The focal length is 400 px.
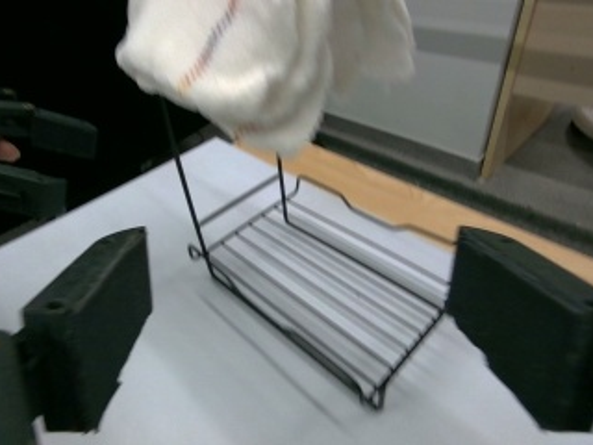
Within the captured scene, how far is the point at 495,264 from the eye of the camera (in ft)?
0.284

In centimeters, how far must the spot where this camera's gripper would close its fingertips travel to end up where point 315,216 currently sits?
34.2

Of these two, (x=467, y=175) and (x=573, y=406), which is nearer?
(x=573, y=406)

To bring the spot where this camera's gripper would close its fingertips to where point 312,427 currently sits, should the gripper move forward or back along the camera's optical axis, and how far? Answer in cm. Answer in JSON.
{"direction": "forward", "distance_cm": 16.6}

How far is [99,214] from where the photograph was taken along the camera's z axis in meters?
0.483

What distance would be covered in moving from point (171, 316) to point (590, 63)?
1.287 m

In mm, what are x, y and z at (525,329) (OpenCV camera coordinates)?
(43, 20, 80)

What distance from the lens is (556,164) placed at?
1539mm

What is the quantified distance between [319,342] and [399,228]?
0.161 metres

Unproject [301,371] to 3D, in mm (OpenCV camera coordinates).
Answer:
(3, 115, 311)

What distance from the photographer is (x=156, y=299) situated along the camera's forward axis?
376mm

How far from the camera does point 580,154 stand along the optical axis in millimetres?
1574

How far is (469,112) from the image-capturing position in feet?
4.552

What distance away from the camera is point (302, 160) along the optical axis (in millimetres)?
579

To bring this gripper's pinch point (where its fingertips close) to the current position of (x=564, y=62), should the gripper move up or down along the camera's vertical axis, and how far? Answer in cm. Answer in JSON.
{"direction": "up", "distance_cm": 45.1}

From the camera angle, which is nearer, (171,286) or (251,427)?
(251,427)

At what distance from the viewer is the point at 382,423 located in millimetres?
279

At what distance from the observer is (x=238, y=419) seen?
0.285 meters

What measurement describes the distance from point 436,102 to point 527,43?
0.317m

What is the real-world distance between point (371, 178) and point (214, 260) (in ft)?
0.784

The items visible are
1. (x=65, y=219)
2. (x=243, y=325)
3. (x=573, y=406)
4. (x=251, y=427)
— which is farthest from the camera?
(x=65, y=219)

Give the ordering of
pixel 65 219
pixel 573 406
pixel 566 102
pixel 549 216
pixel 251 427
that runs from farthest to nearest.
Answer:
pixel 549 216 → pixel 566 102 → pixel 65 219 → pixel 251 427 → pixel 573 406

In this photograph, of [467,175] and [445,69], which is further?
[467,175]

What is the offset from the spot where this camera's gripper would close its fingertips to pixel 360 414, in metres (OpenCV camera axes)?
(0.044, 0.127, 0.172)

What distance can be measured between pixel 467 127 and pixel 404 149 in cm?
27.3

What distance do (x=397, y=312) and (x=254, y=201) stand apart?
215mm

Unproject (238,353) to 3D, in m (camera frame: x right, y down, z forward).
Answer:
(-0.048, 0.107, 0.326)
